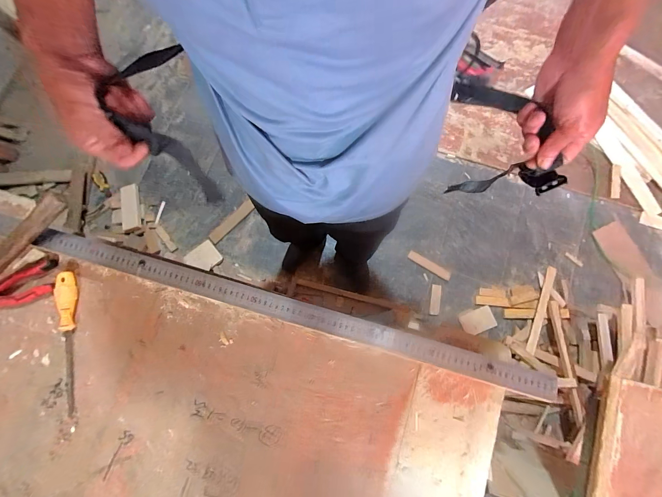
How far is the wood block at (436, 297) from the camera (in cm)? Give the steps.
Edges: (437, 284), (433, 315)
Real size ≈ 14.1 cm
Apparent size = √((437 − 433)² + (315 − 284)²) = 31 px
Focal length ≈ 290 px
Distance from the camera = focal length × real size / apparent size = 290 × 14.1 / 31 = 131.9 cm
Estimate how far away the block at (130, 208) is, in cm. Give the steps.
Edges: (129, 184), (132, 230)
Real size ≈ 23.3 cm
Apparent size = √((132 − 129)² + (230 − 184)²) = 46 px
Distance from the camera = focal length × real size / apparent size = 290 × 23.3 / 46 = 146.9 cm
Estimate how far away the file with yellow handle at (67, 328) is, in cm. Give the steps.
Edges: (68, 269), (68, 417)
Real size ≈ 25.7 cm
Apparent size = 417 − 269 = 148 px
Distance from the camera = focal length × real size / apparent size = 290 × 25.7 / 148 = 50.4 cm
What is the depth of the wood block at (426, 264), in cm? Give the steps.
Edges: (408, 253), (450, 277)
Real size ≈ 22.7 cm
Apparent size = √((450 − 408)² + (277 − 253)²) = 48 px
Distance from the camera = focal length × real size / apparent size = 290 × 22.7 / 48 = 137.1 cm
